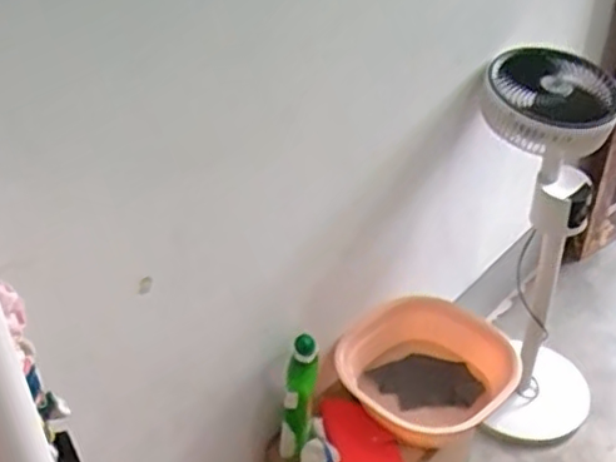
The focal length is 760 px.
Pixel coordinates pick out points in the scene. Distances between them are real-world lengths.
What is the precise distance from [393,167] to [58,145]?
2.253ft

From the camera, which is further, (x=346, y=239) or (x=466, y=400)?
(x=466, y=400)

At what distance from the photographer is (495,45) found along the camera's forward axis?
4.449ft

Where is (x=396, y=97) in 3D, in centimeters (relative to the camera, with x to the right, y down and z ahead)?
(13.5, -20.5, 116.5)

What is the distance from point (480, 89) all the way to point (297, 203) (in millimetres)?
528

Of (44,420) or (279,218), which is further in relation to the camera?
(279,218)

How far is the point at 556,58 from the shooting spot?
1.362 meters

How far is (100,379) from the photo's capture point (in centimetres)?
89.4

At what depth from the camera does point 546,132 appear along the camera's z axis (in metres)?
1.275

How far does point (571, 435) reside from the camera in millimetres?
1672

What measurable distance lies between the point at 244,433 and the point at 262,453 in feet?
0.273

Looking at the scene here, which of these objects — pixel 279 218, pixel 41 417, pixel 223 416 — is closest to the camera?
pixel 41 417

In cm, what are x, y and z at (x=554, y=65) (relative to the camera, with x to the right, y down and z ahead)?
(43.9, -29.5, 136.0)

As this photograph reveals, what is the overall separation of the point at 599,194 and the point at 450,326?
0.970 meters

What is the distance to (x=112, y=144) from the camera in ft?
2.327

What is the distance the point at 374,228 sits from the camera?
1273 mm

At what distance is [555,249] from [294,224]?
25.45 inches

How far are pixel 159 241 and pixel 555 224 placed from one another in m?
0.864

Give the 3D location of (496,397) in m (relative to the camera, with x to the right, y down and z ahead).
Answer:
(0.305, 0.270, 1.246)

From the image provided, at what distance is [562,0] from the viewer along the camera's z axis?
4.955 ft

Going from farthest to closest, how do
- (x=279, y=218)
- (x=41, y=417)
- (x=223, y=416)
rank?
(x=223, y=416)
(x=279, y=218)
(x=41, y=417)

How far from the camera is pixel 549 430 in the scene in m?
1.675

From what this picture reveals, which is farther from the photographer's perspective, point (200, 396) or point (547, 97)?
point (547, 97)
